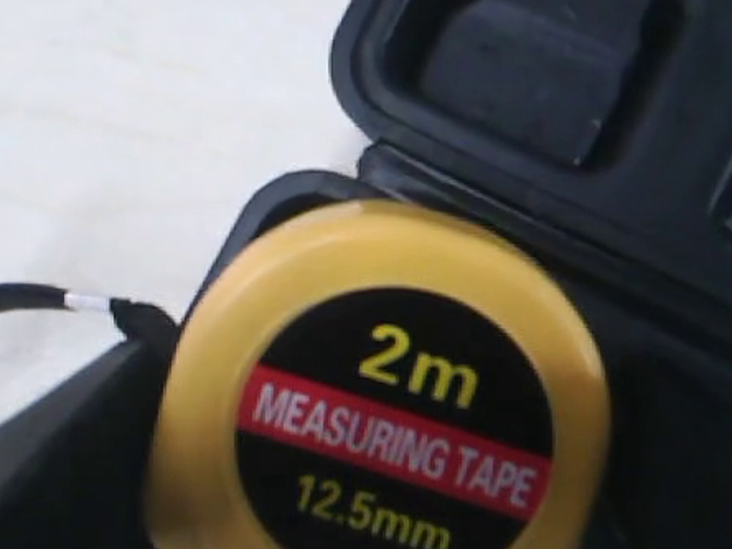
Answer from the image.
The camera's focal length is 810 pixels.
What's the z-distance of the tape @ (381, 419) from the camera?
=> Approximately 10.0 cm.
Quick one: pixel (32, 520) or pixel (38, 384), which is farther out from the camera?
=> That would be pixel (38, 384).
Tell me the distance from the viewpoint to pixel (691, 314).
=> That's 12.4 cm.
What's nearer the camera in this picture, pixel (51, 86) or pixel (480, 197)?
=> Pixel (480, 197), by the look of it.
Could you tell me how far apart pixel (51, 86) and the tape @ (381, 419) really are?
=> Close to 12.6 cm.
